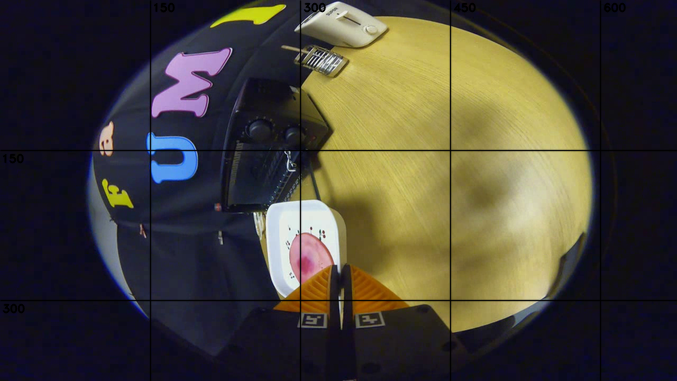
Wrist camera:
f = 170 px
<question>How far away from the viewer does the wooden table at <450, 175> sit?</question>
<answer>around 17.6cm</answer>
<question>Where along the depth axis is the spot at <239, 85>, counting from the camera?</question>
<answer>around 41.9cm</answer>
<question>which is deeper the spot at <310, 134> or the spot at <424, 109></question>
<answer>the spot at <310, 134></answer>
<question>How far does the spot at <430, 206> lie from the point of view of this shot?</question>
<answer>around 20.1cm</answer>
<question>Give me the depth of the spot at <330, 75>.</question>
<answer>around 30.4cm</answer>
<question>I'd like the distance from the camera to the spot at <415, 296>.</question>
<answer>around 22.2cm</answer>
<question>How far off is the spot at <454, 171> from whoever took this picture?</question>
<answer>around 17.2cm</answer>
